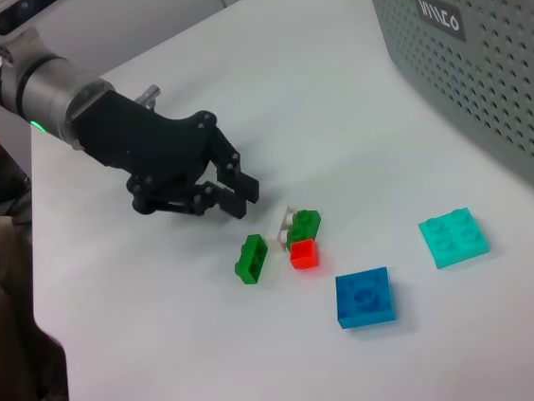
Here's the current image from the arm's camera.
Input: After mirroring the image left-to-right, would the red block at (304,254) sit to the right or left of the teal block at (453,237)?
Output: Right.
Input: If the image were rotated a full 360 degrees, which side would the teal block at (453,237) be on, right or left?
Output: Right.
